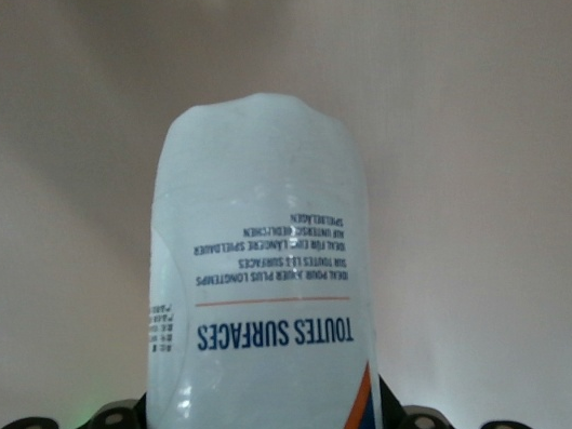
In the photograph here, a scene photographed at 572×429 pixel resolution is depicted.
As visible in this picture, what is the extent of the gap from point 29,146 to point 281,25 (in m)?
0.175

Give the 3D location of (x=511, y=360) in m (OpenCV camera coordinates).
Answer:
(0.266, 0.172, 0.473)

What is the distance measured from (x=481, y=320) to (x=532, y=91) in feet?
0.832

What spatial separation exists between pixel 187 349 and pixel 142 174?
20.5 centimetres

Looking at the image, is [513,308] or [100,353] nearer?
[513,308]

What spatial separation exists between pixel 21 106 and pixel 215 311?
219 mm

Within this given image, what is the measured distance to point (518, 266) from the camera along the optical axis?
1.159 ft

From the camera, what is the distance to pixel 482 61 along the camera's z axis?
23.1cm

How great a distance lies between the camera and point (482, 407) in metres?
0.569

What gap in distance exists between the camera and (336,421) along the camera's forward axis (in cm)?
9.9

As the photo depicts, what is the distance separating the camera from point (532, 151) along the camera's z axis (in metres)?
0.273

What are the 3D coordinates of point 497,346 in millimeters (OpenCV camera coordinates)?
(236, 147, 450)

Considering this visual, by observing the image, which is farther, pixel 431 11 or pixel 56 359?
pixel 56 359

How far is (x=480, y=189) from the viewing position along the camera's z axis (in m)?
0.295

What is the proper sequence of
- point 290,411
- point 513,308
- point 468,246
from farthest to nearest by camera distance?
point 513,308 > point 468,246 > point 290,411

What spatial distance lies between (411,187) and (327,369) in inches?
8.46

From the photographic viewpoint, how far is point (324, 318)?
0.106m

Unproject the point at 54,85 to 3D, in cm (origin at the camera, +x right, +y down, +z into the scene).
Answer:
(-13.0, -7.2, 24.2)

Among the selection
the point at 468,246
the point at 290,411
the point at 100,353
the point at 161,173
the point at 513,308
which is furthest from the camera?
the point at 100,353

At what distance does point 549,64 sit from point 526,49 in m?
0.019

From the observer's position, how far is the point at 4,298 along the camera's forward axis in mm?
381

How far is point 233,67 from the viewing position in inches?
9.26

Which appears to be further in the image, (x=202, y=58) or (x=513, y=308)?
(x=513, y=308)
